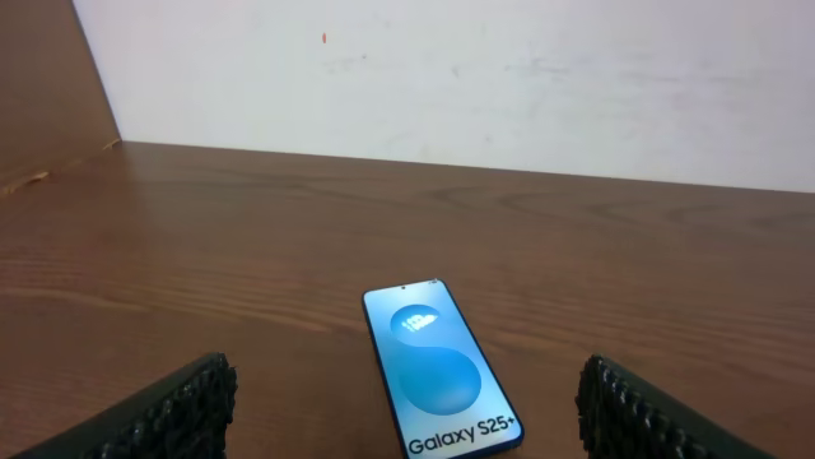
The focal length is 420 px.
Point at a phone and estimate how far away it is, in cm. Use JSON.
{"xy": [456, 421], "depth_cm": 25.5}
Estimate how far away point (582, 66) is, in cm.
52.5
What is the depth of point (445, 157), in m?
0.607
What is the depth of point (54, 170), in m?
0.562
